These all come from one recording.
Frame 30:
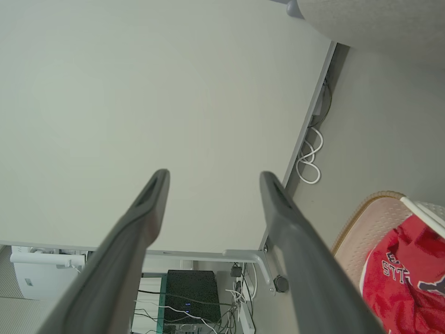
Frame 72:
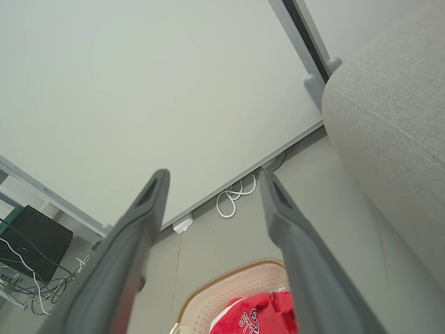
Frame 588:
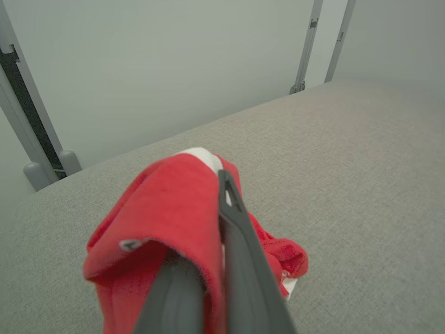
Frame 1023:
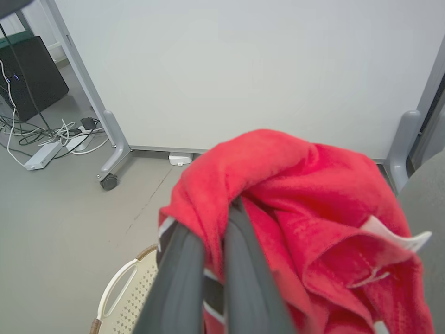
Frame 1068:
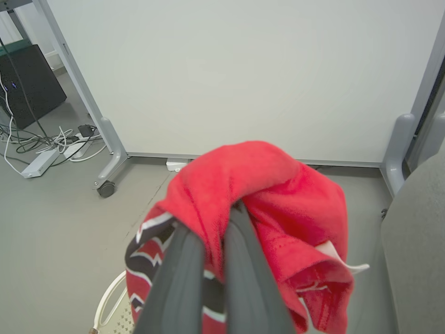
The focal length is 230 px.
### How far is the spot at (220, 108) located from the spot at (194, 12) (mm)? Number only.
256

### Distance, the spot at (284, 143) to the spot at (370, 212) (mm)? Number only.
312

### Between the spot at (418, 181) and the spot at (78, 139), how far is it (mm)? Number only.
1402

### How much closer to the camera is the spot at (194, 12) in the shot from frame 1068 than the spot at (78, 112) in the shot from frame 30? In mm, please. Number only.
129

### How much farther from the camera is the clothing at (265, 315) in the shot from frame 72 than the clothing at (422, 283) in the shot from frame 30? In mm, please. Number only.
66

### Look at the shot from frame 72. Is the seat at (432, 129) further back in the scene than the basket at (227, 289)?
nope

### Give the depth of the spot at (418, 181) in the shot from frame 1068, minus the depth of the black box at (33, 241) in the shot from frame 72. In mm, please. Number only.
-1323

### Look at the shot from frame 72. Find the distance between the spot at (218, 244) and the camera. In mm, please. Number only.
801

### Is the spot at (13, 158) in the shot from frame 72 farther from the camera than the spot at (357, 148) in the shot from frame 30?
yep

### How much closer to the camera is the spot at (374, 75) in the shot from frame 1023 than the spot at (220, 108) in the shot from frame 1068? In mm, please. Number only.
159

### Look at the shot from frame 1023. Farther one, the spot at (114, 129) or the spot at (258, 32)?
spot at (114, 129)

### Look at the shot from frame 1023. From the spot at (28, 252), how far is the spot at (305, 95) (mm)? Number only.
962

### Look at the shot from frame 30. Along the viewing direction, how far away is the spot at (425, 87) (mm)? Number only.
468

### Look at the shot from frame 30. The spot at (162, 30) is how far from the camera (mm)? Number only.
594

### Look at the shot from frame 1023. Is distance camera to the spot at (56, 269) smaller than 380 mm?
nope

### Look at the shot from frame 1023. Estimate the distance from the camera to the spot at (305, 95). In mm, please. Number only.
607

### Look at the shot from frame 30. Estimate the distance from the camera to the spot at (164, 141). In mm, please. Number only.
745

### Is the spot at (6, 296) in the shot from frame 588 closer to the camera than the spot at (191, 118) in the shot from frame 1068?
yep

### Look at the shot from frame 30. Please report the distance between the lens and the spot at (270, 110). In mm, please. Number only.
744

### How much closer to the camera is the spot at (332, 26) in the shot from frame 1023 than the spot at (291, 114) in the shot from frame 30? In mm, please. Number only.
273

